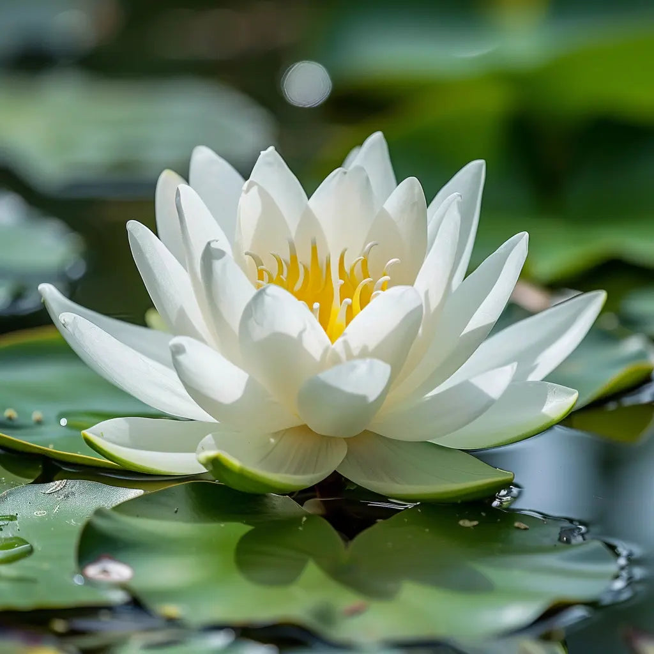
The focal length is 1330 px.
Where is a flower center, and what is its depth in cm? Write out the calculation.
Pixel: (326, 284)
Endpoints: (245, 253), (385, 290)
Size in the image = sqrt((385 - 245)**2 + (290 - 253)**2) = 145 px
True size ~ 3.4 cm
Distance = focal length * true size / size in the image = 1330 * 3.4 / 145 = 31.2 cm
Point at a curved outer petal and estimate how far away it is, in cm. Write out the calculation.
Pixel: (418, 469)
Endpoints: (343, 459), (509, 483)
Size in the image = sqrt((509 - 343)**2 + (483 - 459)**2) = 168 px
True size ~ 3.8 cm
Distance = focal length * true size / size in the image = 1330 * 3.8 / 168 = 30.1 cm
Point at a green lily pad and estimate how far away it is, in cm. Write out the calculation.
Pixel: (342, 579)
Endpoints: (79, 548), (608, 579)
Size in the image = sqrt((608 - 79)**2 + (579 - 548)**2) = 530 px
True size ~ 11.1 cm
Distance = focal length * true size / size in the image = 1330 * 11.1 / 530 = 27.9 cm
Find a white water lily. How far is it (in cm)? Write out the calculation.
Pixel: (327, 333)
Endpoints: (48, 310), (570, 349)
Size in the image = sqrt((570 - 48)**2 + (349 - 310)**2) = 523 px
True size ~ 12.0 cm
Distance = focal length * true size / size in the image = 1330 * 12.0 / 523 = 30.5 cm
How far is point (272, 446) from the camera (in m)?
0.301
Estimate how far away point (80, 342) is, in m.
0.299
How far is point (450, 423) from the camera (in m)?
0.292
